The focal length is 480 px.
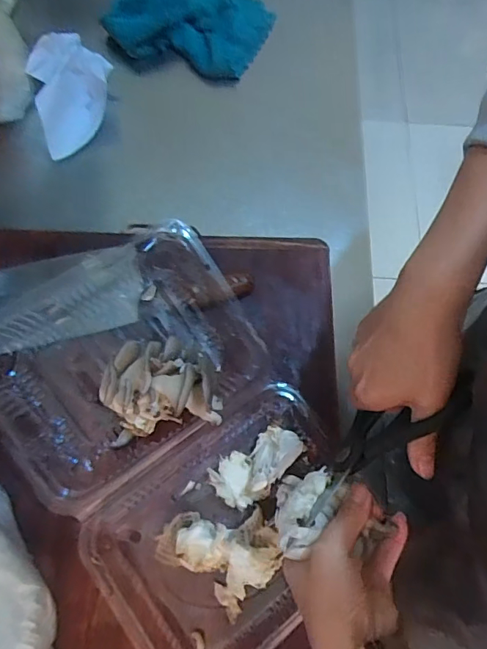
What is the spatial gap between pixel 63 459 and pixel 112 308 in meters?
0.145

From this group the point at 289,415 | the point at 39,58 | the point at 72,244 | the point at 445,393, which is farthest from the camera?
the point at 39,58

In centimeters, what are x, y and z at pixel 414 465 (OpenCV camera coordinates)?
(12.0, 9.9, 33.9)

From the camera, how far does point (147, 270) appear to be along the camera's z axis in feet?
1.547

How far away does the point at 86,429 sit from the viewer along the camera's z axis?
1.504 feet

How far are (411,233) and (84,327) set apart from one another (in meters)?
1.573

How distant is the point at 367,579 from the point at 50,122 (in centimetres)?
56.9

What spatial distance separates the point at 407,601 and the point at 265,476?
0.156 meters

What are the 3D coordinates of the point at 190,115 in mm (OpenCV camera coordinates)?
(-71, -278, 633)

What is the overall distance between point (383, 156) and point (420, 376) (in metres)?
1.510

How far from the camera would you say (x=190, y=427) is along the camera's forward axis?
42.6 cm

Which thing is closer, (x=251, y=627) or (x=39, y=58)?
(x=251, y=627)

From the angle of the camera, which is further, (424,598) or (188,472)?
(188,472)

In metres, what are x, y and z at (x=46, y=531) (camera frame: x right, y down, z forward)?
(-0.170, 0.179, 0.425)

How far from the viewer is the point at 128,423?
1.419ft

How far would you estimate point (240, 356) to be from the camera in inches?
19.14

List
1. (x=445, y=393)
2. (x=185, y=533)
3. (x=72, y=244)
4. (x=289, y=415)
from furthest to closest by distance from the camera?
(x=72, y=244)
(x=289, y=415)
(x=185, y=533)
(x=445, y=393)

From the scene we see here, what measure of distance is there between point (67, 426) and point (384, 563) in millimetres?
294

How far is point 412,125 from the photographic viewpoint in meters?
1.581

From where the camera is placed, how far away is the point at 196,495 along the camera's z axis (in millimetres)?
444

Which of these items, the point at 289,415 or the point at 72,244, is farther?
the point at 72,244

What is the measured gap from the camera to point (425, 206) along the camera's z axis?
5.703 ft

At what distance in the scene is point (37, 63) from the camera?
1.924ft
